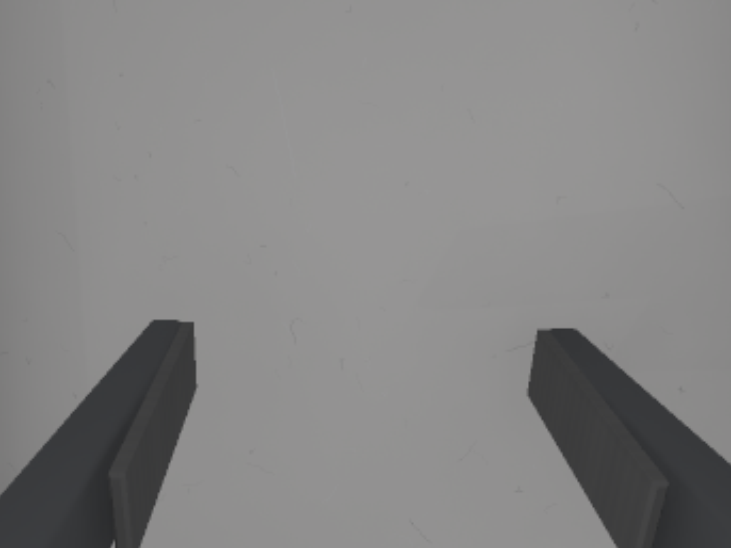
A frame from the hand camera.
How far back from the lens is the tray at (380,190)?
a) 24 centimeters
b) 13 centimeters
b)
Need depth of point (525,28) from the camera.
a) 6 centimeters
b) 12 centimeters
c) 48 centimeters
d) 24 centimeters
b)
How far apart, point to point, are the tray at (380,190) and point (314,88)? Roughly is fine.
3 centimeters
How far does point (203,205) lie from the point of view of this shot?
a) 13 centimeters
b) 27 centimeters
a)
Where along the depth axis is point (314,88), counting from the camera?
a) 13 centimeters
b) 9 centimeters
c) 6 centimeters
a)
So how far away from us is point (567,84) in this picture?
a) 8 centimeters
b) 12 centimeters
b)
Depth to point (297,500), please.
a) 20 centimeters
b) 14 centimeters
b)
